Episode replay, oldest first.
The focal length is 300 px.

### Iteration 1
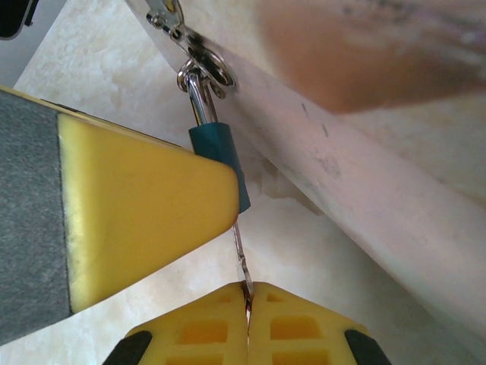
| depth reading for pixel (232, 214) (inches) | 2.8 |
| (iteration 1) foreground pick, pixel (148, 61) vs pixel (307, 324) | pixel (307, 324) |
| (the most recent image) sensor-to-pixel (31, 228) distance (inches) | 2.0 |

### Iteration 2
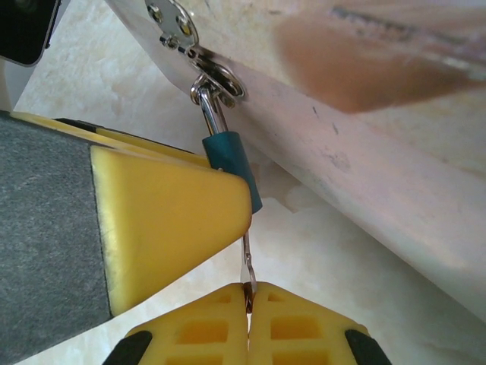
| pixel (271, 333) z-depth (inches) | 2.8 |
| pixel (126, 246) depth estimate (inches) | 2.4 |
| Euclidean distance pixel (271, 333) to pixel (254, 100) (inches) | 2.6 |
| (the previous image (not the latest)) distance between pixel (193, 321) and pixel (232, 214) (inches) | 1.1 |
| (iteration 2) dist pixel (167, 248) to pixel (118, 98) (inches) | 11.1 |
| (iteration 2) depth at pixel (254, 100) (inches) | 3.6 |
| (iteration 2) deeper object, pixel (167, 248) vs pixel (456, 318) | pixel (456, 318) |
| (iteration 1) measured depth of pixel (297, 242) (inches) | 5.7 |
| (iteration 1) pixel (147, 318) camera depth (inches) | 6.8 |
